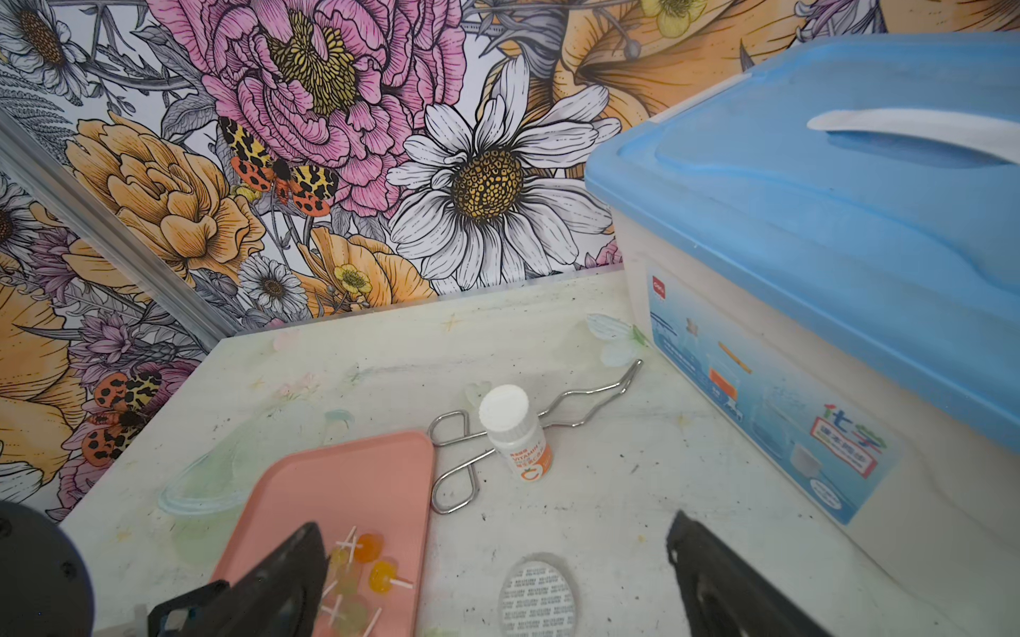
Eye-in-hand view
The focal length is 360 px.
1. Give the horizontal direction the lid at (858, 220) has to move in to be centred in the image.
left
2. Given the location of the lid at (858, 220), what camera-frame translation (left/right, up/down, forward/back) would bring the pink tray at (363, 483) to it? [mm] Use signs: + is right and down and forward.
310, -195, -207
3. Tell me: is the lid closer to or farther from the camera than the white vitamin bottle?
closer
